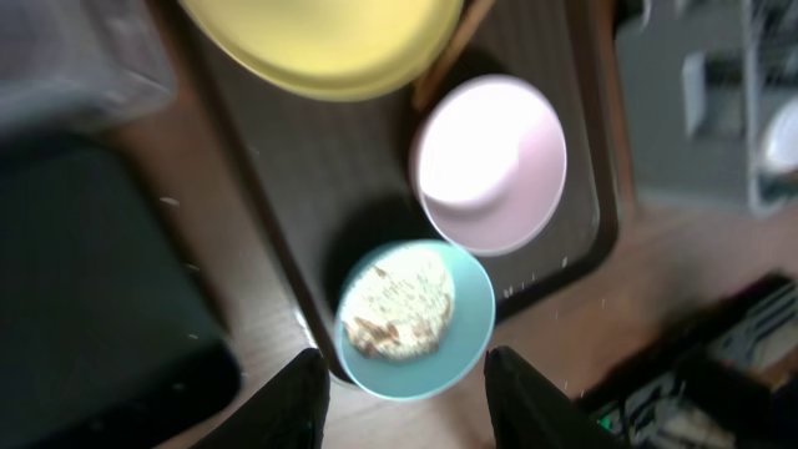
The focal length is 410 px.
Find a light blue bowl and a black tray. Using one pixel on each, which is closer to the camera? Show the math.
Light blue bowl: at (408, 381), depth: about 31.6 cm
Black tray: at (319, 151), depth: about 28.3 cm
Compare the depths: 28.3 < 31.6
Answer: black tray
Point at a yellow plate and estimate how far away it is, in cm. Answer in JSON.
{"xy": [339, 50], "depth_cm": 27.1}
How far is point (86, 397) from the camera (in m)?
0.26
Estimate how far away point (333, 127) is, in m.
0.28
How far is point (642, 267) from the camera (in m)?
0.42
